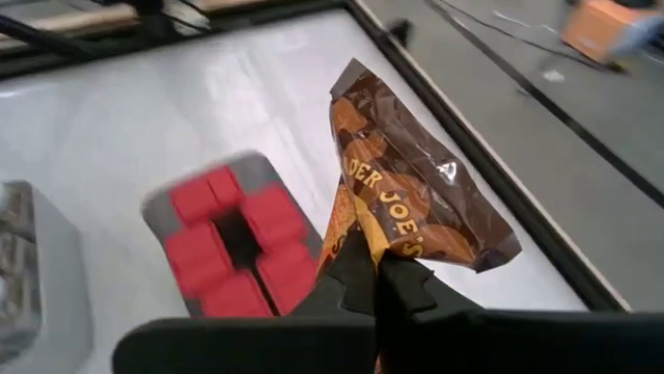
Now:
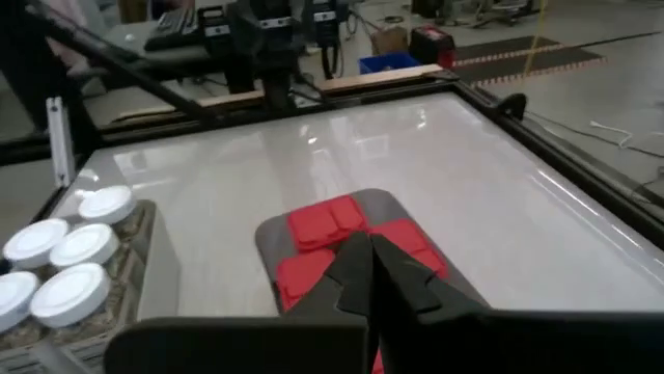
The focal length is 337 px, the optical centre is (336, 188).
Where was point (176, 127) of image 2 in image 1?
[32, 62]
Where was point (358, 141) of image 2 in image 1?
[247, 76]
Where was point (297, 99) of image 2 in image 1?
[175, 24]
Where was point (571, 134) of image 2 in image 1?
[476, 25]
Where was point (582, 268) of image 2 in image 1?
hidden
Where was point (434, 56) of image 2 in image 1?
out of view
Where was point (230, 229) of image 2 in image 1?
[123, 187]
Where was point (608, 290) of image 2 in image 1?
hidden
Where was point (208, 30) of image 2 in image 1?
out of view
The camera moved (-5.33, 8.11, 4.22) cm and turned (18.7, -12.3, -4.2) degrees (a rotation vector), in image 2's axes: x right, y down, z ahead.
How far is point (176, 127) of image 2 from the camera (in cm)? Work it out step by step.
Same point in image 1: (32, 62)
Lens distortion: small
Without the rotation = (32, 62) rotated by (-18.7, 12.3, 4.2) degrees = (161, 171)
Parallax in y = 171 − 127 = 44 px
Pixels from centre = 171 − 188 = -17 px
Depth = (focal length × move down − pixels from centre × move ahead) ÷ parallax = (337 × 8.11 − (-17) × 4.22) ÷ 44 = (2733.07 − (-71.74)) ÷ 44 = 2804.81 ÷ 44 = 63.7 cm
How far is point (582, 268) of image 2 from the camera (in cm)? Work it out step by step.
Same point in image 1: hidden, so can't triangulate
Depth by eye ≈ 34.9 cm
